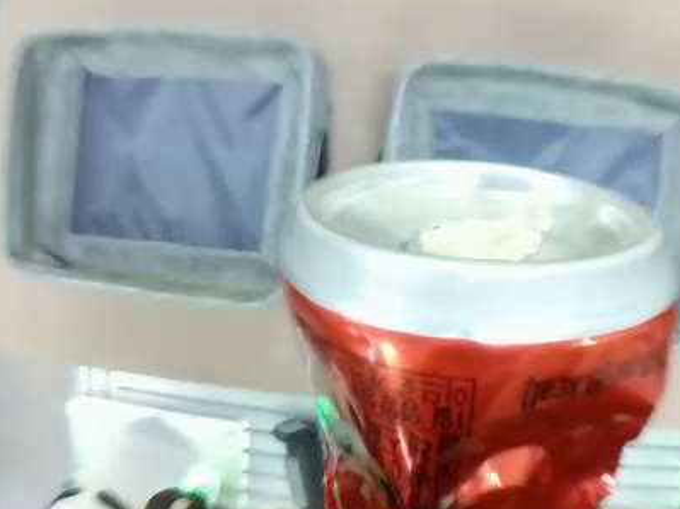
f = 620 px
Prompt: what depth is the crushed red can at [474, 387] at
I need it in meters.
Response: It's about 0.076 meters away.

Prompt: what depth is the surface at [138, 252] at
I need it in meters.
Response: It's about 0.586 meters away.

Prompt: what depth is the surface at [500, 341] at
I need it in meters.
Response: It's about 0.074 meters away.

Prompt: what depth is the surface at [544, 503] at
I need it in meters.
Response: It's about 0.084 meters away.

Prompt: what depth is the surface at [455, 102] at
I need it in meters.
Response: It's about 0.528 meters away.

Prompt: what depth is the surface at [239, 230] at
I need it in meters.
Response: It's about 0.571 meters away.

